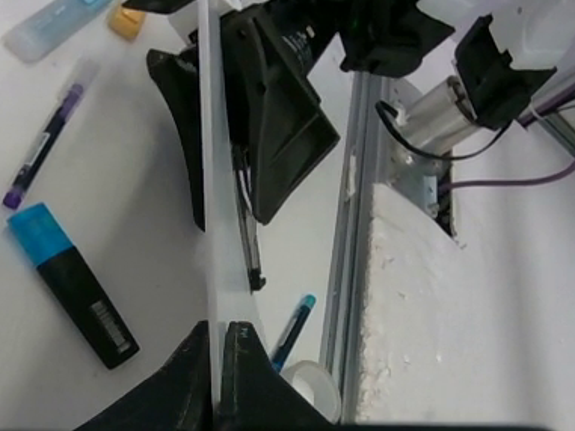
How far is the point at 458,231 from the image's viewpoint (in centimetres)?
67.4

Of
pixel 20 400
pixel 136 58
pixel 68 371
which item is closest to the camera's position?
pixel 20 400

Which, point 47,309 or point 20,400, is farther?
point 47,309

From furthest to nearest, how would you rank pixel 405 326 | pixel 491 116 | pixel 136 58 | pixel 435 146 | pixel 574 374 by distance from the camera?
pixel 574 374
pixel 435 146
pixel 491 116
pixel 405 326
pixel 136 58

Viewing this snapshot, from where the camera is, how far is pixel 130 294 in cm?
36.5

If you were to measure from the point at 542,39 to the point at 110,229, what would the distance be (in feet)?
1.320

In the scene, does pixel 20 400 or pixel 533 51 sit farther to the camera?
pixel 533 51

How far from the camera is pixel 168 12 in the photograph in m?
0.401

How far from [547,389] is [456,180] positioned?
261 mm

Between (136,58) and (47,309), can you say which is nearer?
(47,309)

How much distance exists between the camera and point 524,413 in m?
0.600

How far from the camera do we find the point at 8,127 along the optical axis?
36.3 cm

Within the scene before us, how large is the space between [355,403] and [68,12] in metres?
0.359

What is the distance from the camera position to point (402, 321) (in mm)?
528

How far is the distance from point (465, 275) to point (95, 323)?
435 mm

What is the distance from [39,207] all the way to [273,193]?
139mm

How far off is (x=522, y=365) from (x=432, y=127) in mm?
274

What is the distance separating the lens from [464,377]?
0.555 metres

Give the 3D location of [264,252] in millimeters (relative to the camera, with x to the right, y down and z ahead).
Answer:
(-18, 30, 464)

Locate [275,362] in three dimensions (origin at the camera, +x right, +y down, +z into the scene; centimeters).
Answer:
(-0.9, 10.6, 41.6)

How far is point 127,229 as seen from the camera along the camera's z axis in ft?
1.268

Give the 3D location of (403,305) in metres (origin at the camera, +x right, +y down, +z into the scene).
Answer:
(0.105, 0.082, 0.541)

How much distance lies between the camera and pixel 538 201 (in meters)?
0.876
